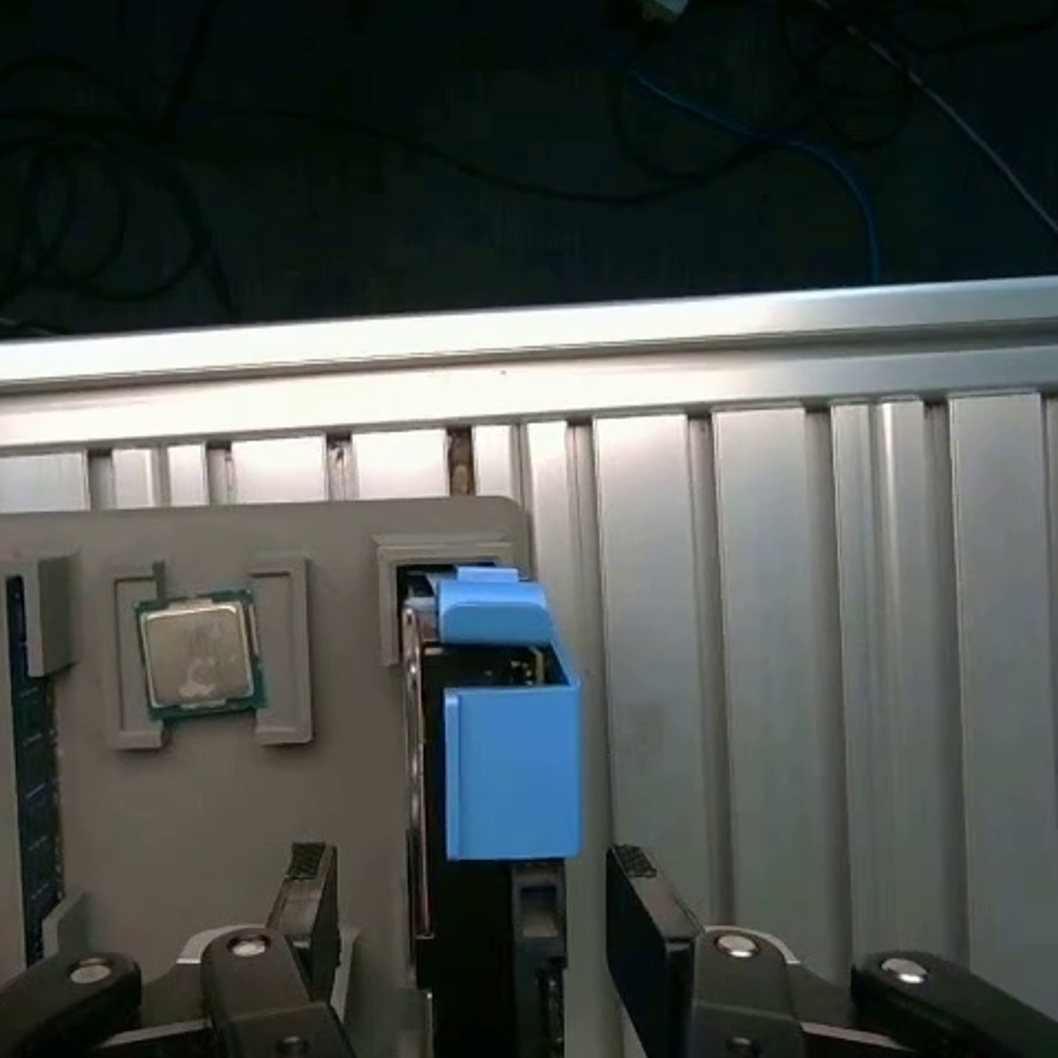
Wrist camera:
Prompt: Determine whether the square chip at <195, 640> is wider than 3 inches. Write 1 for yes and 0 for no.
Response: 0

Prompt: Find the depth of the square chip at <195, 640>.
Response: Approx. 0.270 meters.

